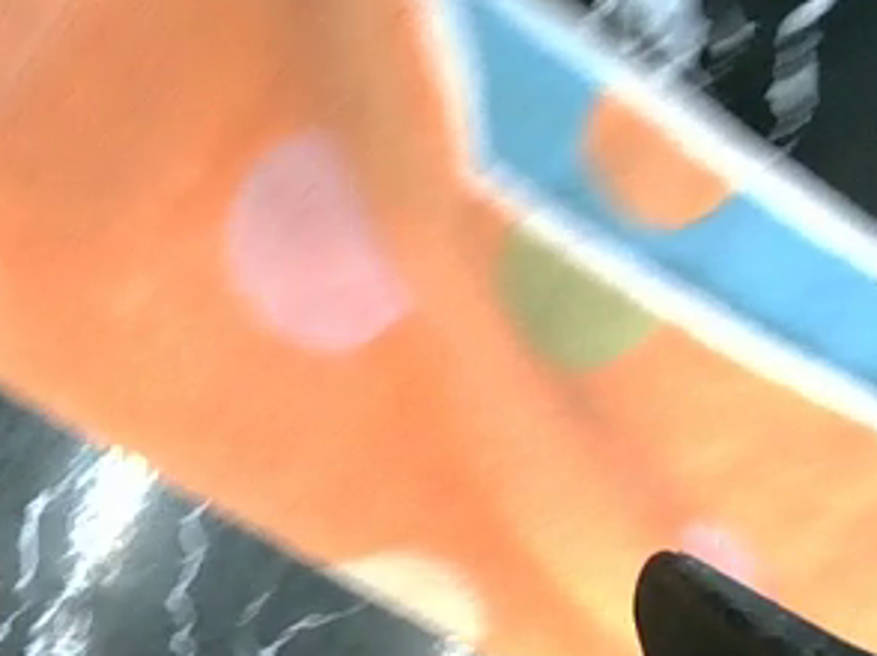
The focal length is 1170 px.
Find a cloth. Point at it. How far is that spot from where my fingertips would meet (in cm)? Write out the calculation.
Where the fingertips would meet: pixel (314, 582), depth ~ 14.9 cm
Cloth: pixel (243, 165), depth ~ 23.0 cm
Ahead = object depth - fingertip depth = 23.0 - 14.9 = 8.1 cm
Right of the fingertips ~ -1.5 cm
Down from the fingertips ~ -7.2 cm
Total distance = sqrt(ahead**2 + right**2 + down**2) = sqrt(8.1**2 + (-1.5)**2 + (-7.2)**2) = 10.9 cm
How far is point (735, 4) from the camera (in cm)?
24.8
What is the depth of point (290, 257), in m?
0.239
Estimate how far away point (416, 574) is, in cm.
27.6
